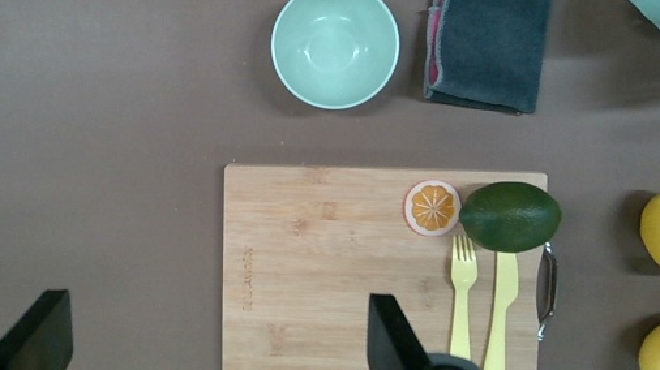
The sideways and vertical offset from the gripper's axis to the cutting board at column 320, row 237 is 79 mm to the right and 102 mm down.
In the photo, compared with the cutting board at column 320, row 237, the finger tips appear lower.
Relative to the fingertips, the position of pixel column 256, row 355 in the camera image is lower.
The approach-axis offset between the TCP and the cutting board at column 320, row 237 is 351 mm.
